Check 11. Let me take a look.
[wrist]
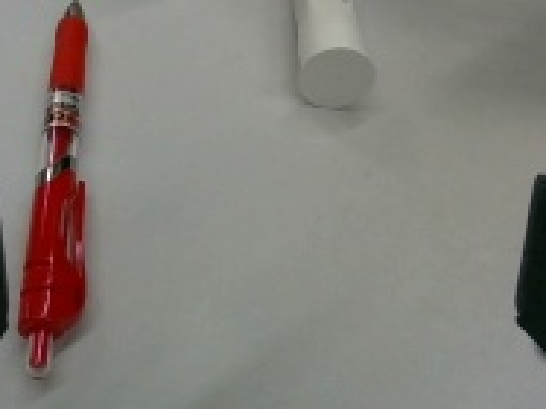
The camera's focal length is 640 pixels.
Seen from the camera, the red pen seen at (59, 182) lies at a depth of 17.5 cm.
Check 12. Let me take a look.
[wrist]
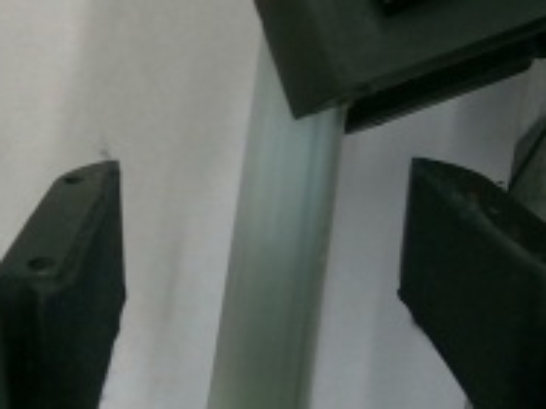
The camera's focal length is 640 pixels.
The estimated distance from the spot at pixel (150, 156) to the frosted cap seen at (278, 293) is 7.4 cm.
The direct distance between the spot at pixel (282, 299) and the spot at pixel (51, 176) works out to 8.3 cm.
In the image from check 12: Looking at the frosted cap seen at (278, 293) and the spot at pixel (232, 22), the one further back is the spot at pixel (232, 22).
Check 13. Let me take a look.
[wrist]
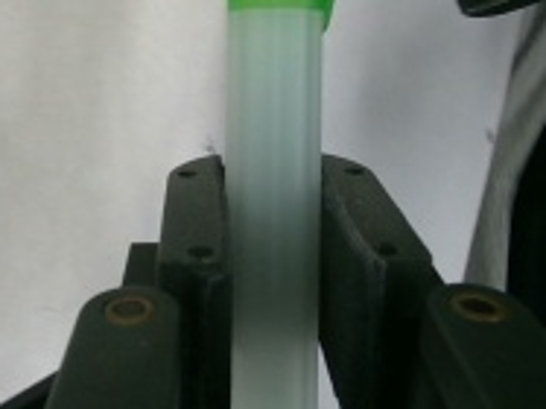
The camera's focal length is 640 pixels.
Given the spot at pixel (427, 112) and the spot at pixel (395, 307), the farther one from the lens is the spot at pixel (427, 112).
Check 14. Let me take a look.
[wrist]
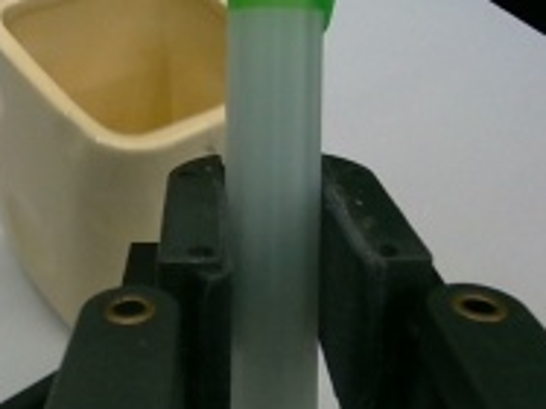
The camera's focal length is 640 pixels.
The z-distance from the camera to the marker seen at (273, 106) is 7.7 cm.
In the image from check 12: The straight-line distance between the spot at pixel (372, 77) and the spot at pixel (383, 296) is 9.5 cm.
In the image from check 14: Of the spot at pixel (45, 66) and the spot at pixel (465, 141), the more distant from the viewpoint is the spot at pixel (465, 141).
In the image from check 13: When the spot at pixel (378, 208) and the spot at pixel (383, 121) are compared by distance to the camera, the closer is the spot at pixel (378, 208).
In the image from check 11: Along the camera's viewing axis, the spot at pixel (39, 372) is 14.6 cm out.
